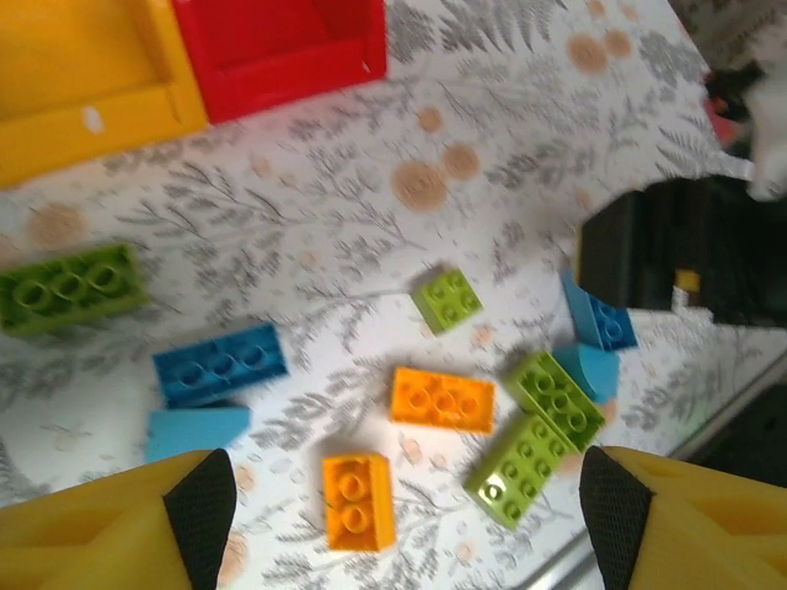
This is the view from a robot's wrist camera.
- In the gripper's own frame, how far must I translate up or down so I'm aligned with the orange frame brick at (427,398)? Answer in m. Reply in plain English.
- The gripper's vertical error to the orange frame brick at (427,398), expressed in its own frame, is 0.105 metres down.
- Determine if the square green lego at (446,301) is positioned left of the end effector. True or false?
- False
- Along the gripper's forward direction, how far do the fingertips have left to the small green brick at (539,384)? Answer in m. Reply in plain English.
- Along where the gripper points, the separation between its tips and the small green brick at (539,384) is 0.189 metres.
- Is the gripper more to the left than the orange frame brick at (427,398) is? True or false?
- True
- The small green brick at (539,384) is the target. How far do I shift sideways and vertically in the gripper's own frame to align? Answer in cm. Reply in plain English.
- In the tool frame, pointing the fingers straight at the small green brick at (539,384) calls for a shift of 9.1 centimetres right and 11.8 centimetres down.
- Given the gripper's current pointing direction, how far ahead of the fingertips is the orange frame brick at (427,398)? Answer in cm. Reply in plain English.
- The approach depth from the fingertips to the orange frame brick at (427,398) is about 15.7 centimetres.
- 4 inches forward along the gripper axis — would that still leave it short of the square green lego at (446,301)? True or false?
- True
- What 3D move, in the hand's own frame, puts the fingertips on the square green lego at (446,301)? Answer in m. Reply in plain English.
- The fingertips will meet the square green lego at (446,301) after a gripper-frame move of 0.028 metres right, 0.063 metres down and 0.200 metres forward.
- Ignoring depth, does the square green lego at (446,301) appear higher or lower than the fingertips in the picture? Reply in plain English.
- The square green lego at (446,301) is higher in the picture.
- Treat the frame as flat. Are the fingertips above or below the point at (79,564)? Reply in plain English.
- In the frame, the fingertips are above the point at (79,564).
